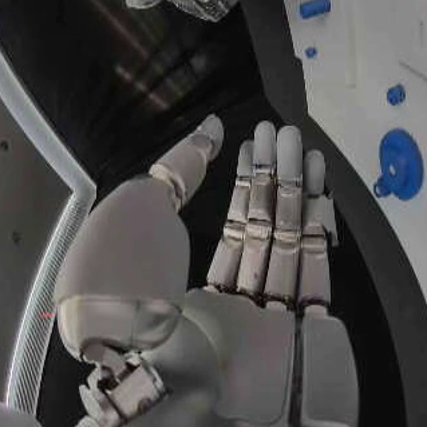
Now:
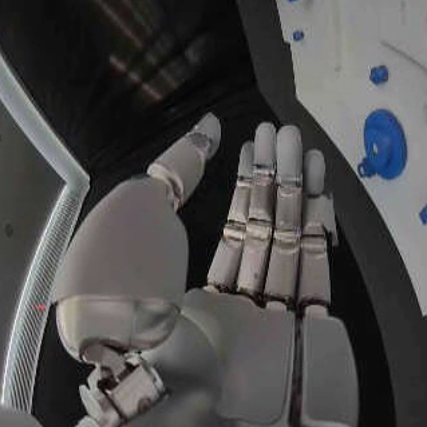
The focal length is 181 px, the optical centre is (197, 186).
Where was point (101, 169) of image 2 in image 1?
[108, 177]
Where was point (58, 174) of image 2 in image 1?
[65, 183]
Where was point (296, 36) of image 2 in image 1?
[309, 53]
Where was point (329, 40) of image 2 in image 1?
[344, 59]
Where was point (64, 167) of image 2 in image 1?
[72, 176]
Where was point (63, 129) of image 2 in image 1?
[70, 138]
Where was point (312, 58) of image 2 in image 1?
[325, 74]
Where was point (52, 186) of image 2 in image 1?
[59, 195]
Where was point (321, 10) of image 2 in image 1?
[337, 28]
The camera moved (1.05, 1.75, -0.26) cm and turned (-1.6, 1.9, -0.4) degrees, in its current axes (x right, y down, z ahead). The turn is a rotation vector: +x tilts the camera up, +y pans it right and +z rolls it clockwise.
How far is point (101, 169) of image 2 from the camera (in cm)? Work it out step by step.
In image 1: (108, 177)
Lens distortion: too large to triangulate
Depth ≈ 176.1 cm
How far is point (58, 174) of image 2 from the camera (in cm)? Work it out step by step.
In image 1: (65, 183)
Lens distortion: too large to triangulate
Depth ≈ 144.5 cm
